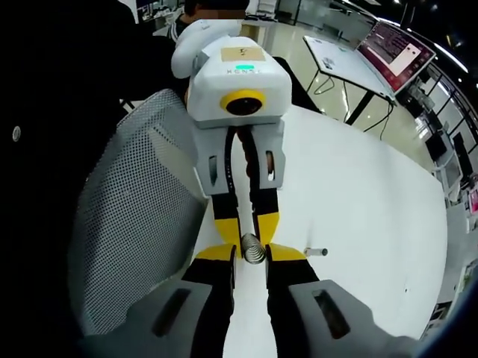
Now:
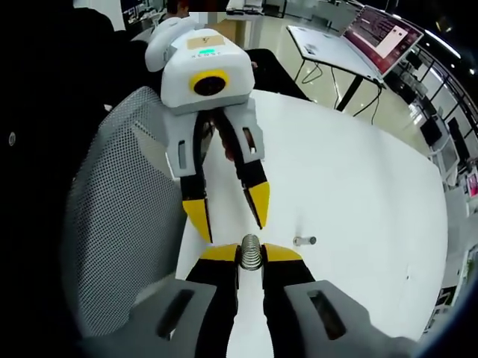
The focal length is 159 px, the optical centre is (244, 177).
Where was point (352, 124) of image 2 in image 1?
[363, 139]
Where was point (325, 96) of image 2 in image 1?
[334, 107]
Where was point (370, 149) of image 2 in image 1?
[379, 165]
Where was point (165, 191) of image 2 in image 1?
[179, 195]
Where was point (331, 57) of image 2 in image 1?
[346, 72]
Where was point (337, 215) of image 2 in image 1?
[344, 229]
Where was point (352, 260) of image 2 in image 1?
[355, 273]
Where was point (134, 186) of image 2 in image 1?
[148, 189]
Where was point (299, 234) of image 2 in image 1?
[309, 245]
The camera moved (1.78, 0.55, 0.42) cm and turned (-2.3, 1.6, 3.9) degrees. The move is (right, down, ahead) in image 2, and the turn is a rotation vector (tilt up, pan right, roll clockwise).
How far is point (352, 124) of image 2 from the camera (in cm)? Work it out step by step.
Match in image 1: (363, 139)
Lens distortion: too large to triangulate
Depth by eye ~ 36.7 cm
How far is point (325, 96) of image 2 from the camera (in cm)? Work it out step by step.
Match in image 1: (334, 107)
Lens distortion: too large to triangulate
Depth by eye ~ 154.4 cm
